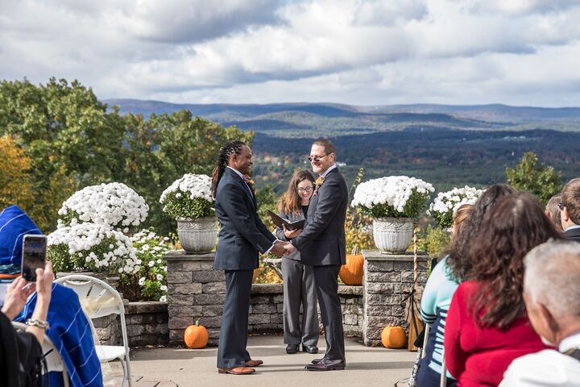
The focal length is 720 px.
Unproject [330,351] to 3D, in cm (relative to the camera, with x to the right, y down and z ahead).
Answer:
(32, 125, 569)

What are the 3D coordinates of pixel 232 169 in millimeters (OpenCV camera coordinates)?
(-448, -185, 5566)

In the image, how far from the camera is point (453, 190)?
6.61m

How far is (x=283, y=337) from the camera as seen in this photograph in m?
6.68

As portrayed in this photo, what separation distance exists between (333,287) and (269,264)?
2.17 m

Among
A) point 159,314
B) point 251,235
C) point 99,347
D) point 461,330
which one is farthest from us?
point 159,314

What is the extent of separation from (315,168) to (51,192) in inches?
976

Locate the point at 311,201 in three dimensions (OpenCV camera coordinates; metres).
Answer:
(0.18, 0.07, 5.88)

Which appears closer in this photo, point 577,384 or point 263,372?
point 577,384

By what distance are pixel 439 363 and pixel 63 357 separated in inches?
60.5

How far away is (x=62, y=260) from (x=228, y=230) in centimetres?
141

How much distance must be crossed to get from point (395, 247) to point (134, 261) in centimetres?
233

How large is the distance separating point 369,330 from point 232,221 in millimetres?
1941

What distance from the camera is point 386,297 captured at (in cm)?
659

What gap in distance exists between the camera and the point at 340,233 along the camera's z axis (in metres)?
5.73

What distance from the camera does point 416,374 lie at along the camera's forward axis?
10.4ft

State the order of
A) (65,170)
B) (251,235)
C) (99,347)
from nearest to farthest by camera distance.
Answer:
1. (99,347)
2. (251,235)
3. (65,170)

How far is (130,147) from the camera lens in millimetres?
33969

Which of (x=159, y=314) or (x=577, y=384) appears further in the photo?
(x=159, y=314)

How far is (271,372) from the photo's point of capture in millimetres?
5676

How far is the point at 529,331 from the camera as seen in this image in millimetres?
2389

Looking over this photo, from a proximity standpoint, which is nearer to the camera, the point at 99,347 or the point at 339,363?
the point at 99,347

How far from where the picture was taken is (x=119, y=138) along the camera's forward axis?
3117 cm
